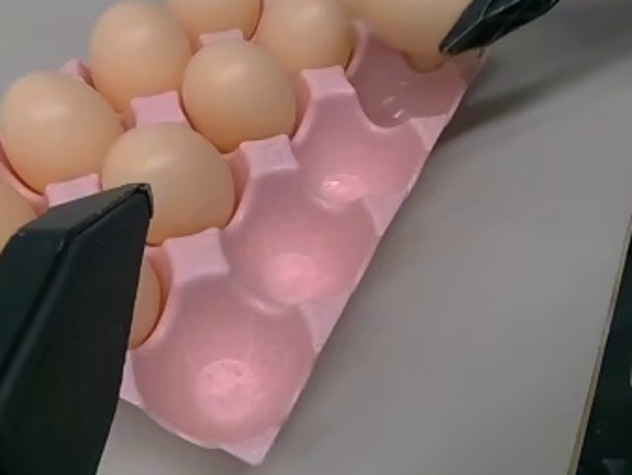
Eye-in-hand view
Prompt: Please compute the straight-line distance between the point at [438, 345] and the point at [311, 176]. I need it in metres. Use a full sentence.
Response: distance from the point at [438, 345] to the point at [311, 176] is roughly 0.072 m

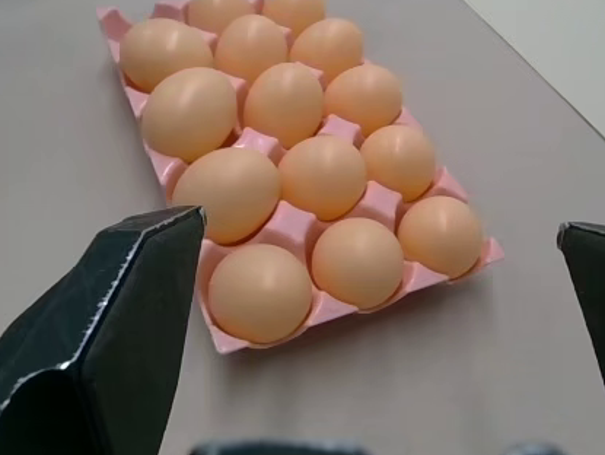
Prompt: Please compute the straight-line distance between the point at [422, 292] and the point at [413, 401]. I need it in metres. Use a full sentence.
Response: distance from the point at [422, 292] to the point at [413, 401] is roughly 0.057 m

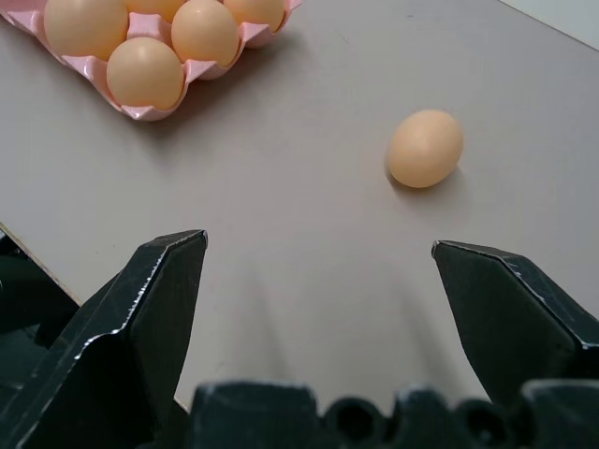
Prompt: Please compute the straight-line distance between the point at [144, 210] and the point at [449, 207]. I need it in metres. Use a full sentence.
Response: distance from the point at [144, 210] to the point at [449, 207] is roughly 0.162 m

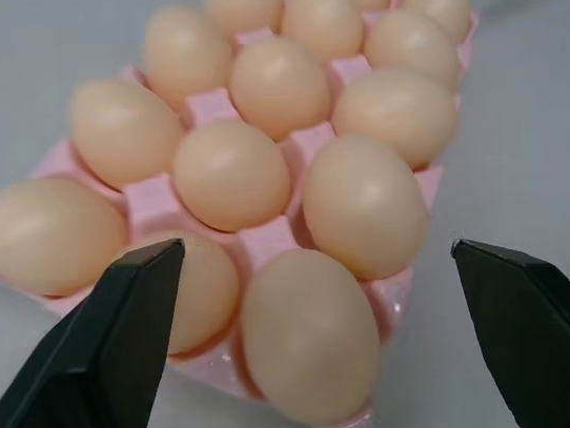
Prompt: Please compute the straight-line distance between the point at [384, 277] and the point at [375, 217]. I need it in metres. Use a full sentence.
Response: distance from the point at [384, 277] to the point at [375, 217] is roughly 0.022 m

